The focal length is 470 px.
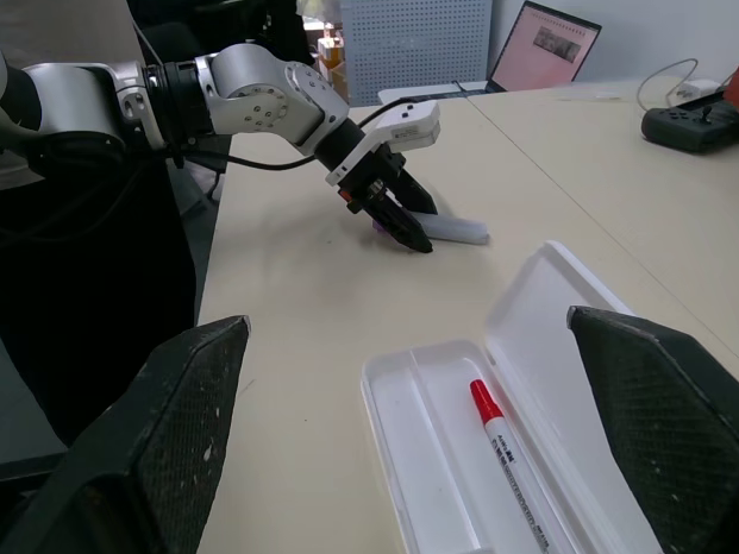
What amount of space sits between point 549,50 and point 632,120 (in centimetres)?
47.5

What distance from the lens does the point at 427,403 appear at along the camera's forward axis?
11.82 inches

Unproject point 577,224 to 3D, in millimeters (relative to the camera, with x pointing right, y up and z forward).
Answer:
(207, 53, 468)

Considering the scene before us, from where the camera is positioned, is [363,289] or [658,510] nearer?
[658,510]

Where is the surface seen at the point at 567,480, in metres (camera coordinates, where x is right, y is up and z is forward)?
(0.104, -0.107, 0.245)

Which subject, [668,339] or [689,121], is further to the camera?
[689,121]

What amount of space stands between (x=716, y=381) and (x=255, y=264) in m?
0.394

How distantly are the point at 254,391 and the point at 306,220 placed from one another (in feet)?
0.710

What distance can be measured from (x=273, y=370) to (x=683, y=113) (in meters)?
0.607

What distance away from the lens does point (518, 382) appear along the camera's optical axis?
11.36 inches

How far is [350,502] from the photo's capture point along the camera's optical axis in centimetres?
25.4

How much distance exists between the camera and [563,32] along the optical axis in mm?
1015

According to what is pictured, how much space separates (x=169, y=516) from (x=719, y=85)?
2.950 feet

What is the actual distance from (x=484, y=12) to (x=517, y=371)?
1.459 metres

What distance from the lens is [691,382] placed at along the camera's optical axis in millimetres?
67

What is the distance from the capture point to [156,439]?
60mm

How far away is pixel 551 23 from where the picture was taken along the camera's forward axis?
1053mm

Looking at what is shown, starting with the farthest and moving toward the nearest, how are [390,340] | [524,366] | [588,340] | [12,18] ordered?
[12,18] → [390,340] → [524,366] → [588,340]

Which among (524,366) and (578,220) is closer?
(524,366)

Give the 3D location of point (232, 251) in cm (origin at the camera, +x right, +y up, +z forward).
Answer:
(-13.0, 2.4, 44.6)

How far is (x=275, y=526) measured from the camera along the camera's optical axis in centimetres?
24.6

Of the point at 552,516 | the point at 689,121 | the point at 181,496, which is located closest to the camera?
the point at 181,496

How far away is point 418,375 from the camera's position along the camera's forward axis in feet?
1.040
